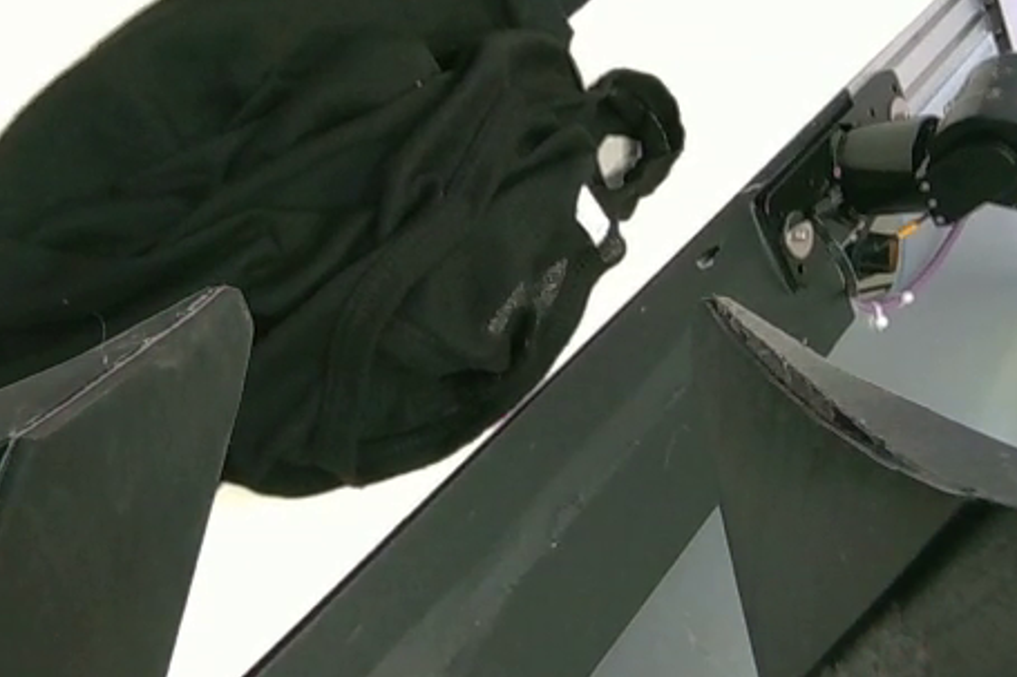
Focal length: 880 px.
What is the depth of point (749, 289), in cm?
52.7
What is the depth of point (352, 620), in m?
0.350
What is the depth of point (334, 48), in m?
0.303
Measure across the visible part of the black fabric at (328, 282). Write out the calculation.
Real size ~ 20.4 cm
Opposite edges: (121, 30), (460, 443)
Size in pixels = sqrt((460 - 121)**2 + (443 - 30)**2) = 534 px
